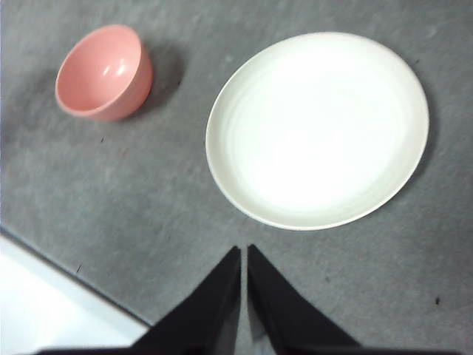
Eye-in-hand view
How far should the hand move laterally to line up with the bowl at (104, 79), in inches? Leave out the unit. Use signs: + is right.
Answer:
-6.9
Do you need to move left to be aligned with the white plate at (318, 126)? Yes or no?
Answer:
no
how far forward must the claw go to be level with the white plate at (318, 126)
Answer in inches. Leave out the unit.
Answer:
8.6
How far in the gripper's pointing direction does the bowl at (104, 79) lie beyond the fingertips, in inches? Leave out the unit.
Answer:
13.3
